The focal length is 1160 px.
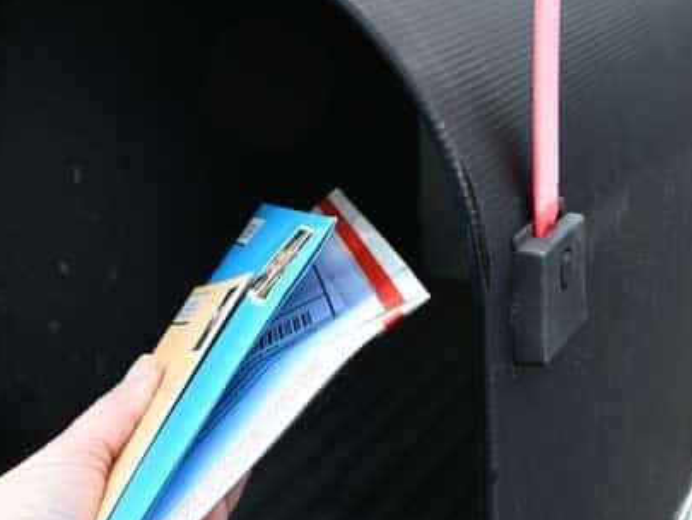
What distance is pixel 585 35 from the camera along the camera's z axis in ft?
3.73

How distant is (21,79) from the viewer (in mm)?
1362

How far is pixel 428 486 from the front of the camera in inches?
74.2

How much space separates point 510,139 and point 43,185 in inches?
28.1

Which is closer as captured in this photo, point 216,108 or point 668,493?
point 668,493

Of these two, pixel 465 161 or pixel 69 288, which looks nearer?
pixel 465 161

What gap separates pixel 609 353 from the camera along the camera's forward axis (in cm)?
114

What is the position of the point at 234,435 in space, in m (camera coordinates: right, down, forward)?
(-0.10, 0.16, 1.06)

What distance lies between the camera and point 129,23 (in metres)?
1.53

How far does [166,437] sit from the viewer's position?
1.11 m

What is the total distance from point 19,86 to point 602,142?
0.69 meters

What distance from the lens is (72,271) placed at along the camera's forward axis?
4.98ft

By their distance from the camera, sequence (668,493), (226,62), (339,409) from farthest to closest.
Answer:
(339,409) → (226,62) → (668,493)

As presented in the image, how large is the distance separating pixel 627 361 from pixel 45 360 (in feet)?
2.48

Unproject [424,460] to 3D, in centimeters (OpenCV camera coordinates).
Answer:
(13, 33, 196)

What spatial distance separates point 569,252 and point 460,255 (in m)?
1.30

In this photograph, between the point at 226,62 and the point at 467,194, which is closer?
the point at 467,194

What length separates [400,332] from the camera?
230 centimetres

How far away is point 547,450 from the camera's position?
101cm

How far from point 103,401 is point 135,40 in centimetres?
53

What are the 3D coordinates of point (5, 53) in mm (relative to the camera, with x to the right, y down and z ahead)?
(-399, -242, 1329)

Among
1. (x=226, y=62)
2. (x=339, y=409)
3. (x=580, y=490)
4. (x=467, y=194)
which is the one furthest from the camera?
(x=339, y=409)

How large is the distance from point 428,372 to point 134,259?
75cm
